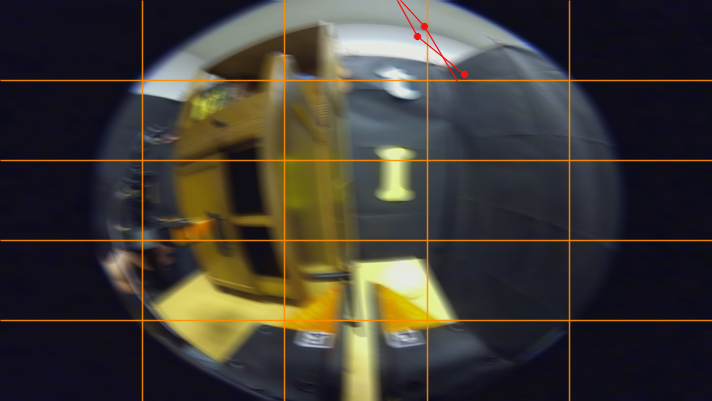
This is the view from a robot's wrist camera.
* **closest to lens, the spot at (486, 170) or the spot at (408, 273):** spot at (408, 273)
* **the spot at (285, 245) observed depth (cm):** 10.8
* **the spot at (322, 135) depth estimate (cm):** 32.7
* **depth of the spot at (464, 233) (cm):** 90.1
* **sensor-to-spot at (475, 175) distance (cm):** 79.8
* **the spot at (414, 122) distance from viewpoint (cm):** 89.8
